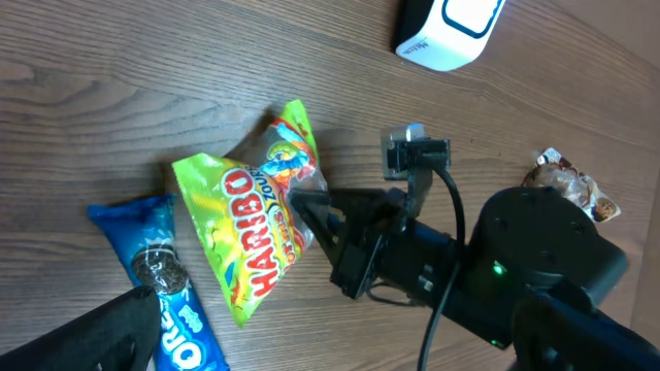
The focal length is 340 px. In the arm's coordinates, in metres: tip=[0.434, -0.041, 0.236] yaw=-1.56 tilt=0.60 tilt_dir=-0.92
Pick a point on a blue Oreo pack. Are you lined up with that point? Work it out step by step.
Blue Oreo pack: at (136, 223)
Spot straight below the gripper: (214, 207)
Offset right in the image ≈ -0.053 m
Offset up in the image ≈ -0.014 m
Image right, in the arm's axes = (cos(yaw), sin(yaw)) = (cos(-1.56), sin(-1.56)) = (0.011, -1.000)
Image up, in the arm's axes = (-sin(yaw), cos(yaw)) = (1.000, 0.011)
Move = offset right · image right + offset up · image up = -0.053 · (0.011, -1.000) + (-0.014) · (1.000, 0.011) = (-0.015, 0.053) m
Target = tip + move = (0.434, -0.041) + (-0.015, 0.053) = (0.419, 0.012) m
Length of the move = √((-0.015)² + 0.053²) = 0.055 m
Lined up (within 0.02 m)? 0.055 ≥ 0.02, so no
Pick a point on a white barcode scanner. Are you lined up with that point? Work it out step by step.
White barcode scanner: at (446, 26)
Spot straight below the gripper: (214, 207)
Offset right in the image ≈ 0.230 m
Offset up in the image ≈ 0.173 m
Image right, in the arm's axes = (cos(yaw), sin(yaw)) = (cos(-1.56), sin(-1.56)) = (0.011, -1.000)
Image up, in the arm's axes = (-sin(yaw), cos(yaw)) = (1.000, 0.011)
Move = offset right · image right + offset up · image up = 0.230 · (0.011, -1.000) + 0.173 · (1.000, 0.011) = (0.176, -0.228) m
Target = tip + move = (0.434, -0.041) + (0.176, -0.228) = (0.610, -0.269) m
Length of the move = √(0.176² + (-0.228)²) = 0.288 m
Lined up (within 0.02 m)? 0.288 ≥ 0.02, so no
